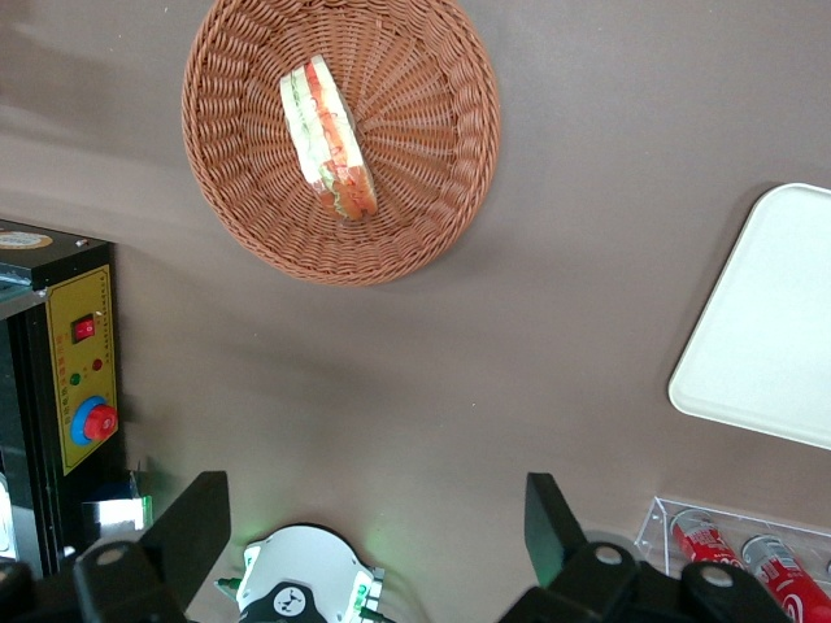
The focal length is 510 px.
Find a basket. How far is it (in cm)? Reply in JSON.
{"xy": [408, 61], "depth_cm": 47.2}
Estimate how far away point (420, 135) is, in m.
0.49
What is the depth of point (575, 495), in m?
0.65
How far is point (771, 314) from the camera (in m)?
0.54
